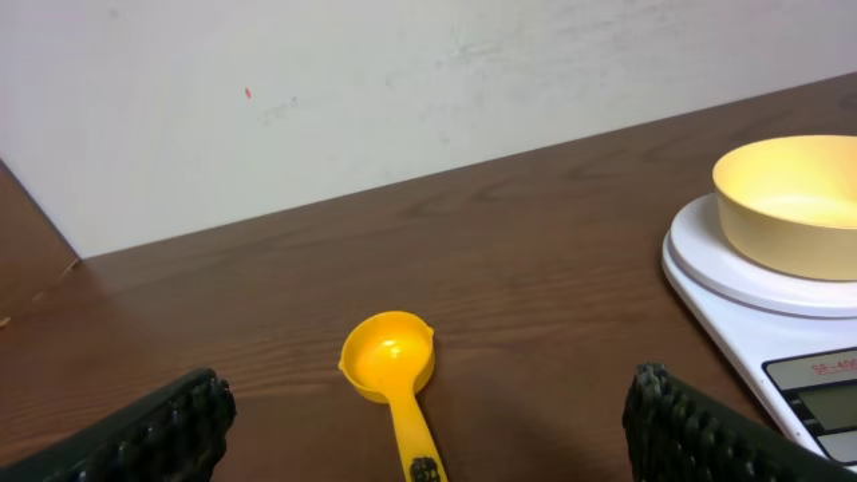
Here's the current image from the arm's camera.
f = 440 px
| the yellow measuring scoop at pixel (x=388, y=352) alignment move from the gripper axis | 3.2 cm left and 14.4 cm down |
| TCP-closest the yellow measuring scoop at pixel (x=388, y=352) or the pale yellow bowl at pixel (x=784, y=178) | The yellow measuring scoop |
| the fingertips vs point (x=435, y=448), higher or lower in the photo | Higher |
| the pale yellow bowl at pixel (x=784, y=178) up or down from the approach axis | Down |
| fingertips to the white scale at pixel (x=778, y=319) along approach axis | 13.6 cm |
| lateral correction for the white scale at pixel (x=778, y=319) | Right |
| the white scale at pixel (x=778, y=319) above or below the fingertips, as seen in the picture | Above |
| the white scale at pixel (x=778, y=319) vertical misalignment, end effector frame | 7.9 cm down |
